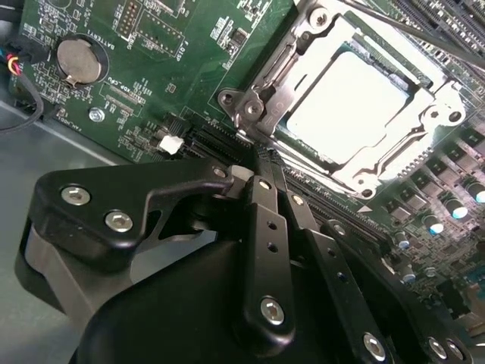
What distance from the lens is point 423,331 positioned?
0.08 m

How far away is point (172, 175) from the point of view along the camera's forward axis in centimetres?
9.6

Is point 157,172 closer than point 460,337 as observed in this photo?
Yes

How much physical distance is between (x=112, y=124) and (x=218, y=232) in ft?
0.29

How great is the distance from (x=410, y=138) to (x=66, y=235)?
15.0 cm

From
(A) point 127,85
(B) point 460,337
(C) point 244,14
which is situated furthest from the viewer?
(B) point 460,337

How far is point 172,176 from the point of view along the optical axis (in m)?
0.10

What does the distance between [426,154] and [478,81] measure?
0.127ft

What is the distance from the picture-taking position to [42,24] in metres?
0.13

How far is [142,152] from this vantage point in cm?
16.7

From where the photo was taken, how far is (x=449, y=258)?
194 millimetres

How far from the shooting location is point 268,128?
0.475 ft

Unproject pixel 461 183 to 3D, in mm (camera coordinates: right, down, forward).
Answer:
(120, 1, 162)

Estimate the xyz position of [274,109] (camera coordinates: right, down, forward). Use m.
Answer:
(0.016, -0.033, 0.139)

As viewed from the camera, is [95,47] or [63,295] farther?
[95,47]

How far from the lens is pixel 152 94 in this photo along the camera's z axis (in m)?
0.15

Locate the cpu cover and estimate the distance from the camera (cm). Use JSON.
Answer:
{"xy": [424, 113], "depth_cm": 13.7}
